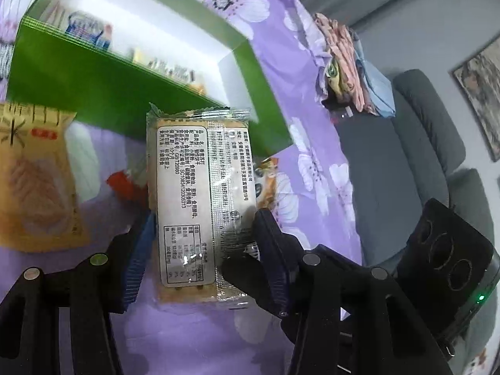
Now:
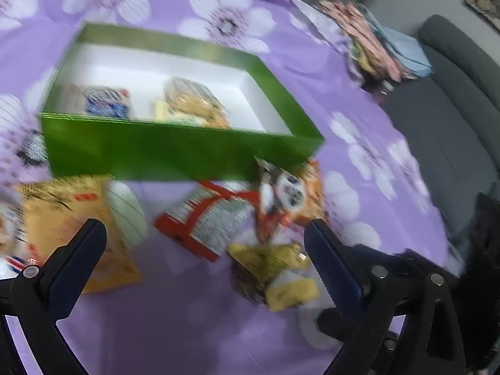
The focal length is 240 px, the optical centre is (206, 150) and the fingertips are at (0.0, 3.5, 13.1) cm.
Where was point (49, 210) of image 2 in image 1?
out of view
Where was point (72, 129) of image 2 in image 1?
[49, 48]
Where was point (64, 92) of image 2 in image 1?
[48, 9]
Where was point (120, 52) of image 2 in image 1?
out of view
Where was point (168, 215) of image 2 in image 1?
[125, 175]
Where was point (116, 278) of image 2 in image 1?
[60, 238]
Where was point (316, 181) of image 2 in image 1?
[273, 178]
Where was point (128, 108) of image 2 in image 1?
[108, 46]
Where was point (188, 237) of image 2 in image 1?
[143, 205]
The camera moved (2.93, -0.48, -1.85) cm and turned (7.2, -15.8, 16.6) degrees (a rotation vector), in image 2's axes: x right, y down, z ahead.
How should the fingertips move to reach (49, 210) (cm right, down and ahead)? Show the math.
In image 1: out of view, so can't triangulate
Estimated depth ≈ 13.1 cm
Right of the camera ≈ -10.3 cm
Down from the camera ≈ 3.9 cm
Offset = (right, down, depth) − fingertips = (-10.3, 3.9, 13.1) − (0.0, 3.5, 13.1) = (-10.3, 0.4, 0.0) cm
Between the fingers? no
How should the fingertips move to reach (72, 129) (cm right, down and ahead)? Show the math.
In image 1: (49, 48)
Lens distortion: too large to triangulate
Estimated depth ≈ 14.5 cm
Right of the camera ≈ -9.1 cm
Down from the camera ≈ -1.5 cm
Offset = (right, down, depth) − fingertips = (-9.1, -1.5, 14.5) − (0.0, 3.5, 13.1) = (-9.1, -5.0, 1.4) cm
Between the fingers? no
